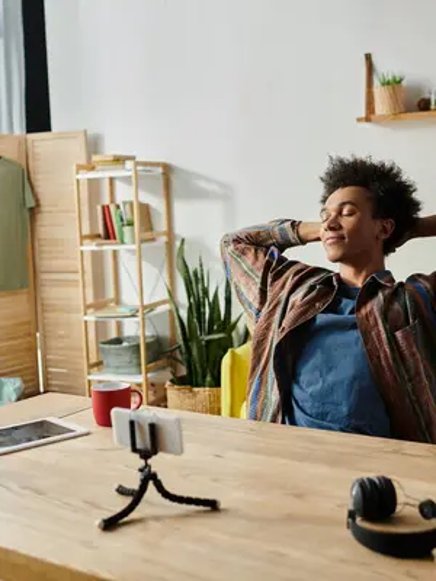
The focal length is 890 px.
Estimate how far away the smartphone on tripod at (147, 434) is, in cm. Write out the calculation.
Edges: (111, 428), (182, 432)
True span ≈ 10.7 cm
Apparent span = √((182 − 111)² + (432 − 428)²) = 71 px
Depth = focal length × true span / apparent span = 890 × 10.7 / 71 = 134.1 cm
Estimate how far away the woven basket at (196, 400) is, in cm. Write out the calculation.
Edges: (165, 395), (220, 401)
True span ≈ 27.1 cm
Apparent span = √((220 − 165)² + (401 − 395)²) = 55 px
Depth = focal length × true span / apparent span = 890 × 27.1 / 55 = 438.5 cm
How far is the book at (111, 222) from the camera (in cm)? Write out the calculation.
Edges: (105, 204), (114, 240)
True span ≈ 19.8 cm
Apparent span = √((114 − 105)² + (240 − 204)²) = 37 px
Depth = focal length × true span / apparent span = 890 × 19.8 / 37 = 476.3 cm
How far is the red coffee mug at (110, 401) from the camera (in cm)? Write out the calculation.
Edges: (91, 402), (142, 402)
True span ≈ 10.5 cm
Apparent span = 142 − 91 = 51 px
Depth = focal length × true span / apparent span = 890 × 10.5 / 51 = 183.2 cm
